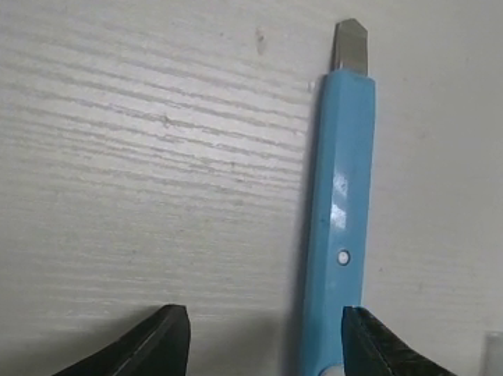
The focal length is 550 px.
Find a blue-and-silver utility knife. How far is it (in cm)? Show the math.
Pixel: (337, 243)
Edges: (308, 247), (364, 252)
Size in pixels = sqrt((364 - 308)^2 + (252 - 247)^2) = 56 px
Actual size ≈ 1.8 cm
Distance from the camera = focal length * actual size / size in pixels = 550 * 1.8 / 56 = 17.7 cm
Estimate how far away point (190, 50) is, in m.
0.150
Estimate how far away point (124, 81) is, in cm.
14.3
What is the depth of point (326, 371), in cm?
16.2
